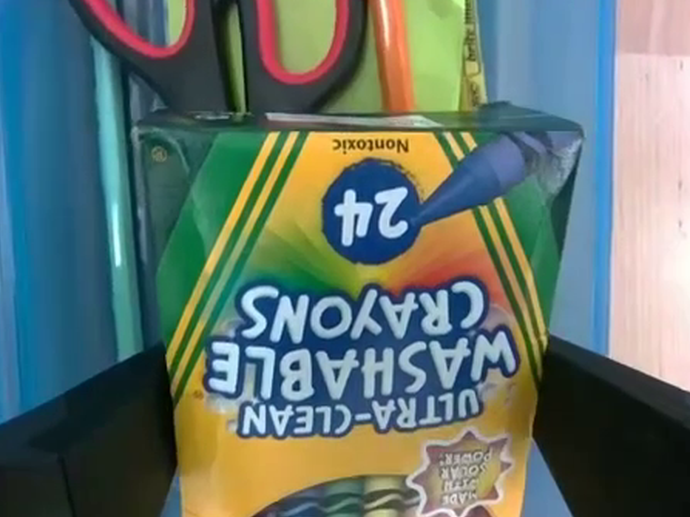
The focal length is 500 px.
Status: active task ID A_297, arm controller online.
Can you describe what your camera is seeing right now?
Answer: An upside-down box of washable crayons sits between two dark gripper fingers above a blue container holding scissors and other stationery, with a light wooden surface to the right.
By how much does the camera's distance to the spot at pixel (664, 303) exceed its distance to the orange pencil at (388, 47)? Use centimetres.
Answer: 5.4
Length of the straight line joining the orange pencil at (388, 47) and the spot at pixel (212, 204)? Use centimetres.
Answer: 6.8
Give me the depth of the spot at pixel (128, 412). Use centimetres.
Answer: 7.1
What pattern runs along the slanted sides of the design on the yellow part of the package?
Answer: It has diagonal green and yellow stripes.
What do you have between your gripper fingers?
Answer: A yellow and green box of crayons is between them.
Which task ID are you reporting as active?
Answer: A_297
